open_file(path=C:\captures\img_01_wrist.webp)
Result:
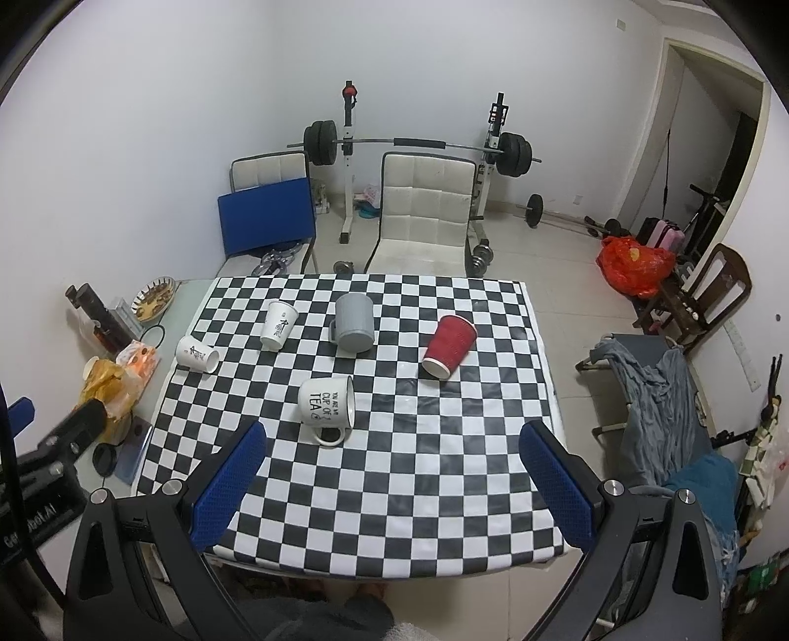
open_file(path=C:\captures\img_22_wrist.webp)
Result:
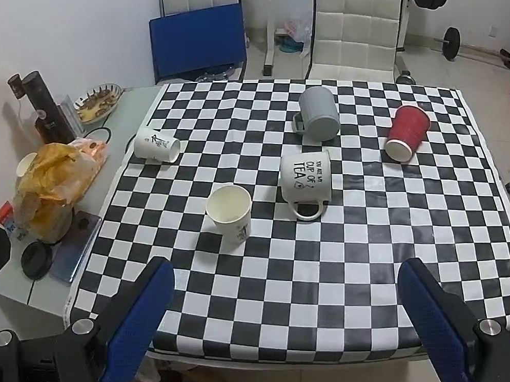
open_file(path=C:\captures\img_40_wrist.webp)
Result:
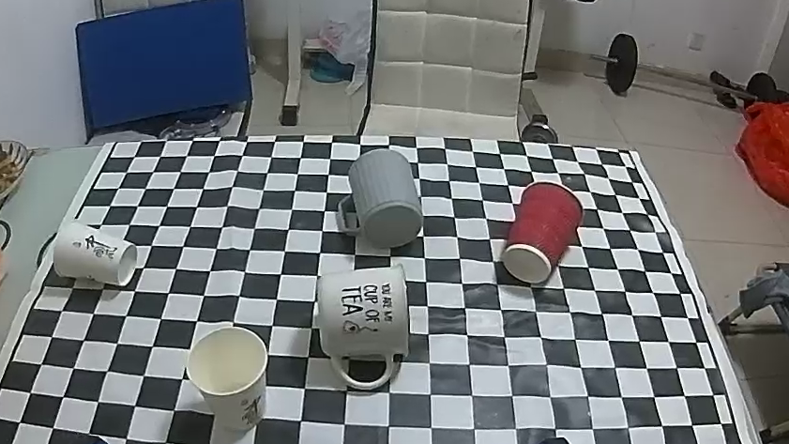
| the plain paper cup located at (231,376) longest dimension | 10.1 centimetres |
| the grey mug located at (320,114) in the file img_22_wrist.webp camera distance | 67.4 centimetres |
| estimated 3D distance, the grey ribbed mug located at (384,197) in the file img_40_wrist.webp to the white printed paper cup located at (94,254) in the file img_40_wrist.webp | 36.2 centimetres |
